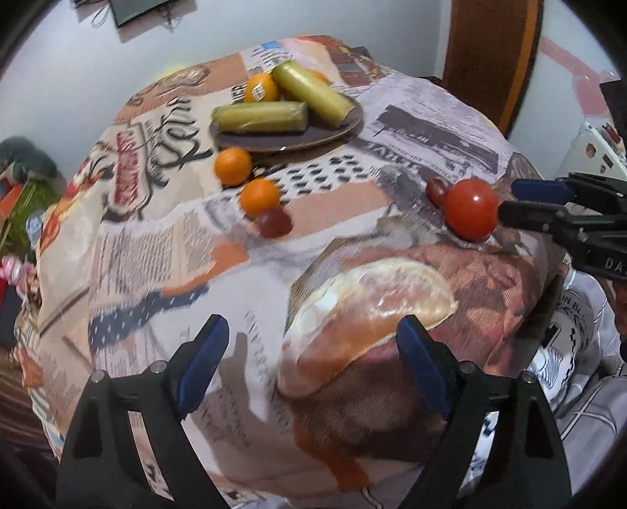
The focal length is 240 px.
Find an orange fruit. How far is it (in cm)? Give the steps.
Position in the image: (260, 195)
Endpoints: (240, 205), (277, 187)
Size in the image = sqrt((277 - 240)**2 + (205 - 187)**2) = 41 px
True size ~ 3.2 cm
Depth = focal length * true size / size in the image = 240 * 3.2 / 41 = 18.7 cm
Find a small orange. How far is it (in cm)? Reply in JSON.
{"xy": [262, 87], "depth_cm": 23.6}
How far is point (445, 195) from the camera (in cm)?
17.0
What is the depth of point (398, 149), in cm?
23.4
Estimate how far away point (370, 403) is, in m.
0.098
